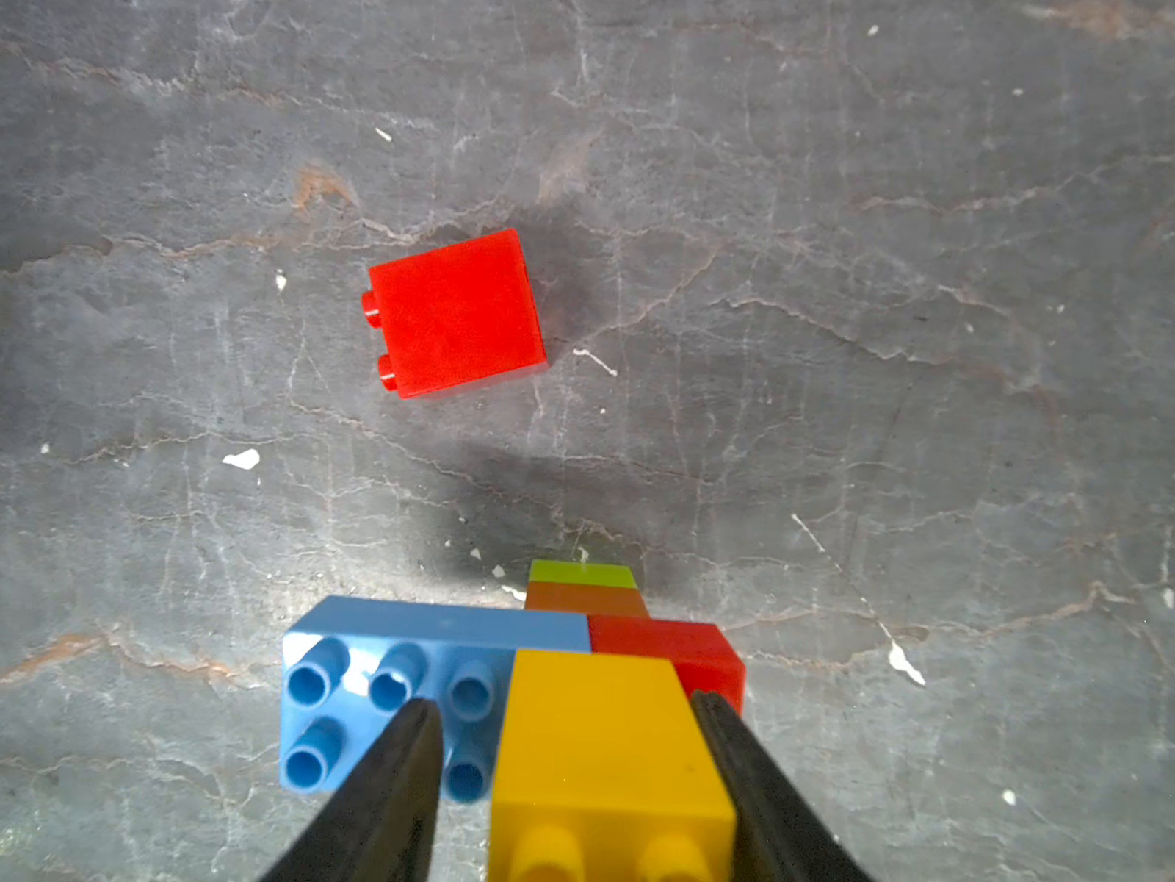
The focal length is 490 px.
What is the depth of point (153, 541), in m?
0.16
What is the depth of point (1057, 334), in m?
0.15
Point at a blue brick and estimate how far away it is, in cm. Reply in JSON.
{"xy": [369, 653], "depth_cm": 10.3}
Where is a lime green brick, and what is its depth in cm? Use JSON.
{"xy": [550, 571], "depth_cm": 15.1}
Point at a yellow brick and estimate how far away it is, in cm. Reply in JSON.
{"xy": [613, 806], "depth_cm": 6.4}
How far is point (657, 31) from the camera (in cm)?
14.8
